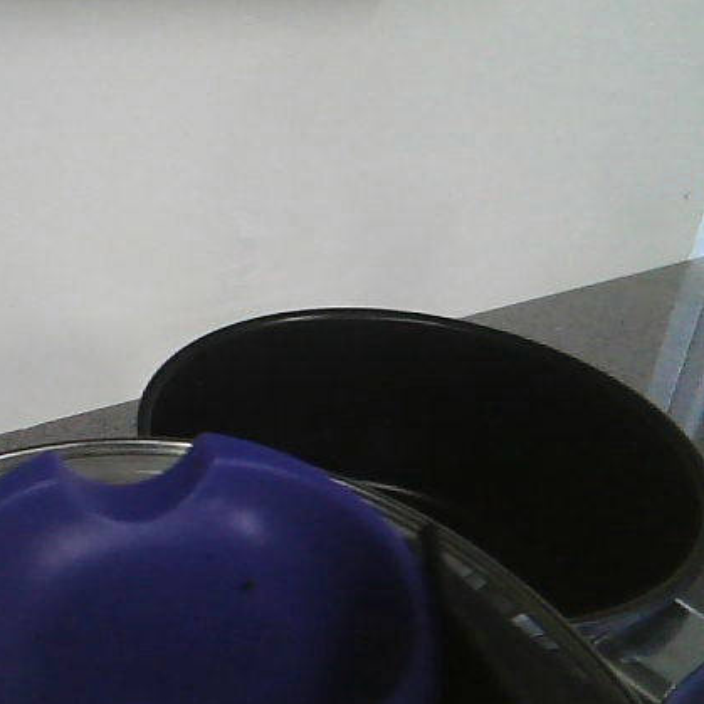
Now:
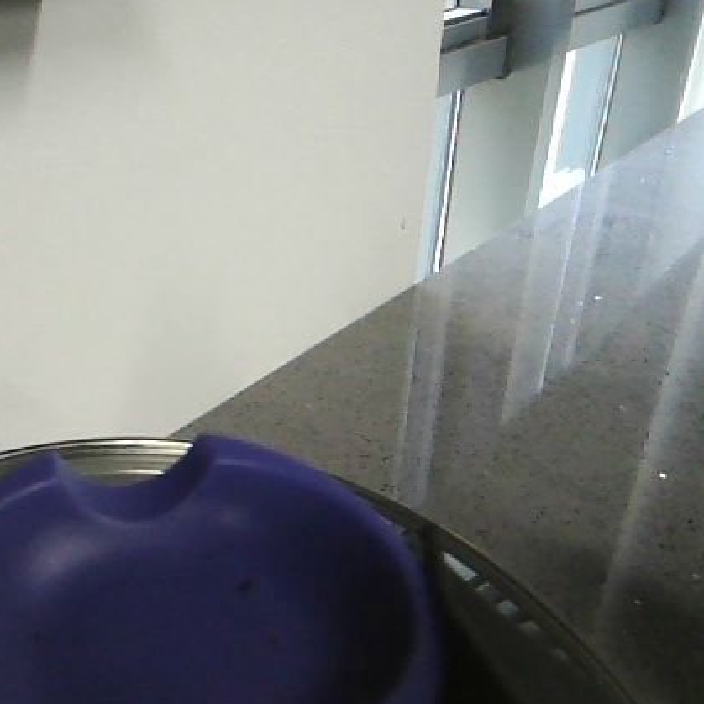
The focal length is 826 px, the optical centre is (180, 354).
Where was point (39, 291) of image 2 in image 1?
[358, 170]
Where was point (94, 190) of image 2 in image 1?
[418, 97]
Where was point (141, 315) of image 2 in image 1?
[432, 213]
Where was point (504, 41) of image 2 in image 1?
out of view
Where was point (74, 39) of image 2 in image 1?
out of view
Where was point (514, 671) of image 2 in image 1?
on the gripper
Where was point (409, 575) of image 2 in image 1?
on the gripper
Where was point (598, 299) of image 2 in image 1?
out of view
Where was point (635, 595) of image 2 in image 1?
out of view
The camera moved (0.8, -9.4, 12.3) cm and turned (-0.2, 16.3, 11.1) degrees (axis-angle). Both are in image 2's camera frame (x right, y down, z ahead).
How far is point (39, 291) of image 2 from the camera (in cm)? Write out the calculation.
Same point in image 1: (358, 170)
Lens distortion: small
With the camera's turn undone = (358, 170) rotated by (0.2, -16.3, -11.1) degrees = (83, 162)
Disparity in y = 162 − 291 = -129 px
Pixels from centre = 162 − 354 = -192 px
Depth = (focal length × move down − pixels from centre × move ahead) ÷ disparity = (826 × (-9.4) − (-192) × 12.3) ÷ (-129) = (-7764.4 − (-2361.6)) ÷ (-129) = -5402.8 ÷ (-129) = 41.9 cm
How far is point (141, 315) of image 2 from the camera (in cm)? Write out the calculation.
Same point in image 1: (432, 213)
Lens distortion: small
With the camera's turn undone = (432, 213) rotated by (0.2, -16.3, -11.1) degrees = (161, 194)
Disparity in y = 194 − 315 = -121 px
Pixels from centre = 194 − 354 = -160 px
Depth = (focal length × move down − pixels from centre × move ahead) ÷ disparity = (826 × (-9.4) − (-160) × 12.3) ÷ (-121) = (-7764.4 − (-1968)) ÷ (-121) = -5796.4 ÷ (-121) = 47.9 cm
